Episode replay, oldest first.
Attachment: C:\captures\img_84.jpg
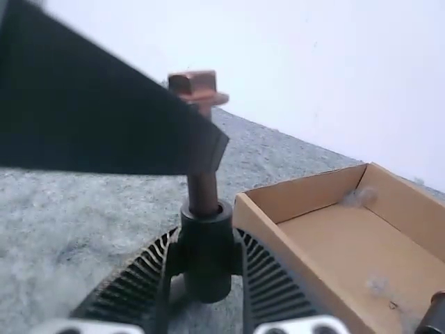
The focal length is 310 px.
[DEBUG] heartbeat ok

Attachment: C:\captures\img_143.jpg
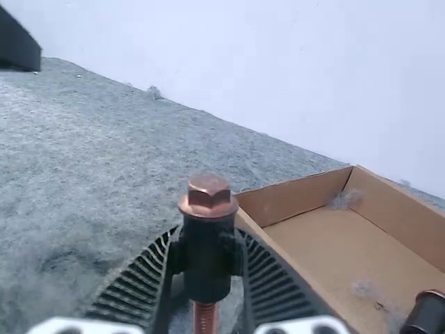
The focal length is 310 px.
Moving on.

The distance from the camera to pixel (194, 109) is fifty-six centimetres.
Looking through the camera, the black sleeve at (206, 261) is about eleven centimetres away.
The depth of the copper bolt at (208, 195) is eleven centimetres.
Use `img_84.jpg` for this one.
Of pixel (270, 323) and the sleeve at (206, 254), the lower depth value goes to pixel (270, 323).
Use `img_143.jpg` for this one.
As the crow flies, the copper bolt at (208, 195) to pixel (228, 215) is one centimetre.
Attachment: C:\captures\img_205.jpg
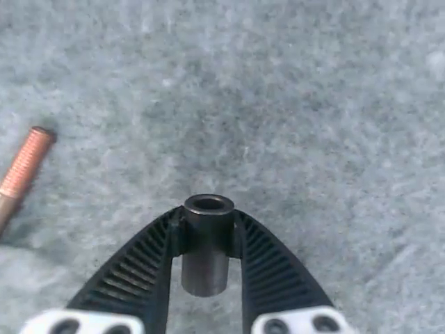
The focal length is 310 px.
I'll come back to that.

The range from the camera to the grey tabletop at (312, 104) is fourteen centimetres.
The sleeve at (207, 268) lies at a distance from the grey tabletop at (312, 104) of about eight centimetres.
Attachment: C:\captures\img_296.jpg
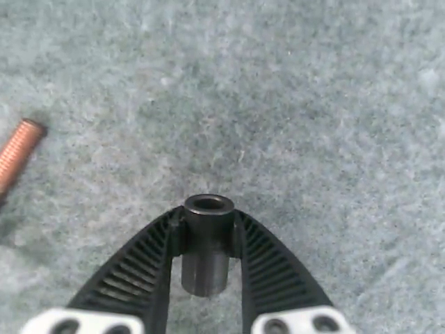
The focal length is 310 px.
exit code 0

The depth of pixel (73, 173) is thirteen centimetres.
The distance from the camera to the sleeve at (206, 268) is twelve centimetres.
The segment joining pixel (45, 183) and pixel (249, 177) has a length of nine centimetres.
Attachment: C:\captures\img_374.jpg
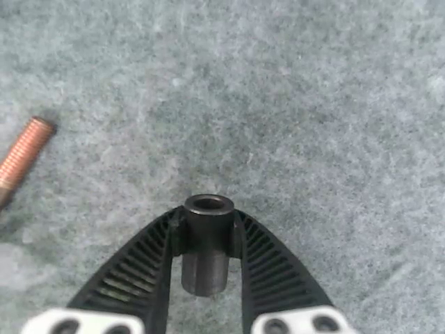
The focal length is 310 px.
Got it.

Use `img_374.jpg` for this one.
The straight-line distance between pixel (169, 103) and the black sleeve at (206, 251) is six centimetres.
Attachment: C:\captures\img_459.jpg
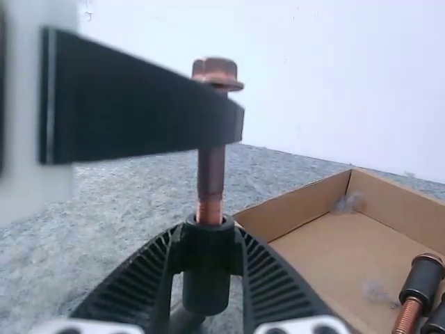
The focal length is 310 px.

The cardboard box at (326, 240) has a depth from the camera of twenty-nine centimetres.
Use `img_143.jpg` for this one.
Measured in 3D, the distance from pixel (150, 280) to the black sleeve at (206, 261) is three centimetres.
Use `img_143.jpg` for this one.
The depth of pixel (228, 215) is eleven centimetres.
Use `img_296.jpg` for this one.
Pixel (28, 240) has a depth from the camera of thirteen centimetres.
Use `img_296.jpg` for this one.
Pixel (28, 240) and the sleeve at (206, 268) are eight centimetres apart.
